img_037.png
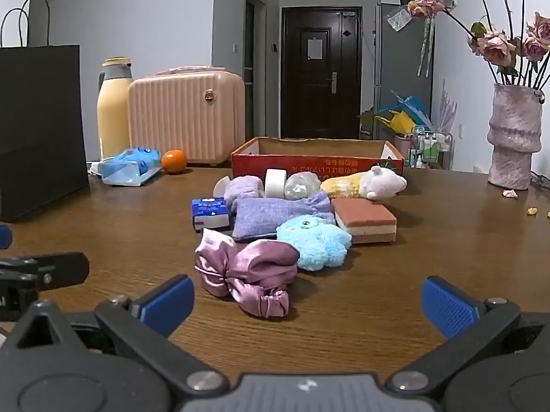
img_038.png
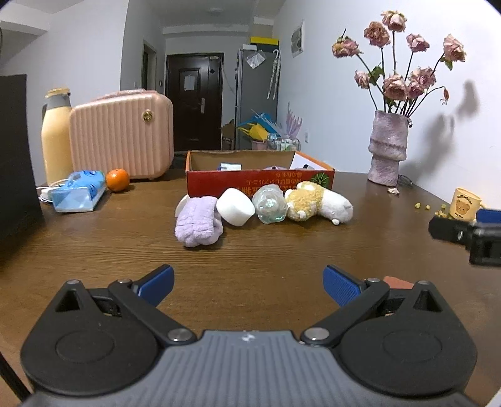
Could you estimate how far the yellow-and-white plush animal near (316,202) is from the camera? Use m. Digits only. 0.411
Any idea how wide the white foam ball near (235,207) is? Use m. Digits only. 0.058
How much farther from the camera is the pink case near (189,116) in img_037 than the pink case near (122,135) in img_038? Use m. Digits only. 0.290
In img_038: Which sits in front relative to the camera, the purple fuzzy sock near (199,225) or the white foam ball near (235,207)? purple fuzzy sock
